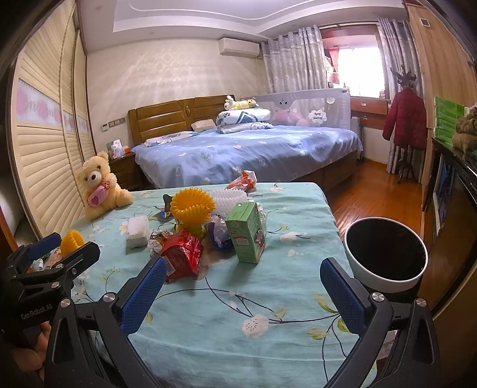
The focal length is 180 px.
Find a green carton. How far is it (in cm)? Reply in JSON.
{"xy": [246, 232], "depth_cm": 25.0}
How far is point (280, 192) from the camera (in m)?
0.48
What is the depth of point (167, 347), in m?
0.15
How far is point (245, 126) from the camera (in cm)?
182.2
